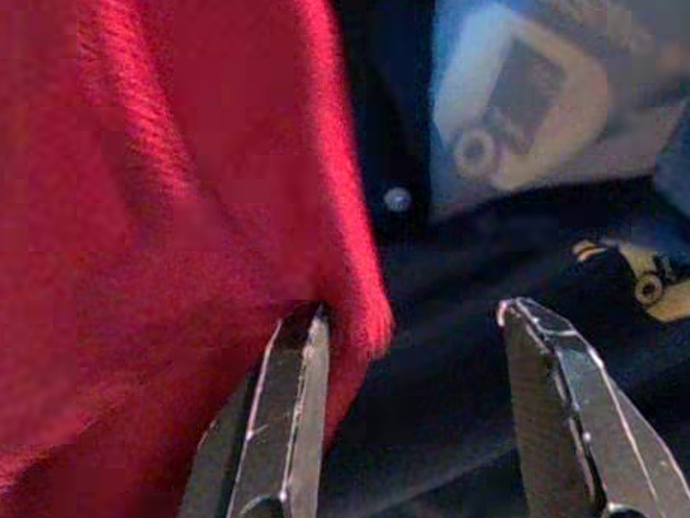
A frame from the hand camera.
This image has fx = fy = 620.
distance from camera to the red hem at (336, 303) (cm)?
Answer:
Its depth is about 9.9 cm.
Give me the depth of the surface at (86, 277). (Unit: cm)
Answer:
Roughly 10.3 cm from the viewpoint.
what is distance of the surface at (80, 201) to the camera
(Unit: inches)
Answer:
3.9 in, roughly.
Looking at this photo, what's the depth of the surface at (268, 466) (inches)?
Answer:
It's about 2.9 in away.
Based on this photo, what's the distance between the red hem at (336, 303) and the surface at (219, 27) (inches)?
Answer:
The distance is about 1.8 in.
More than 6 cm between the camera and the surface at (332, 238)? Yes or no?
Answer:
yes
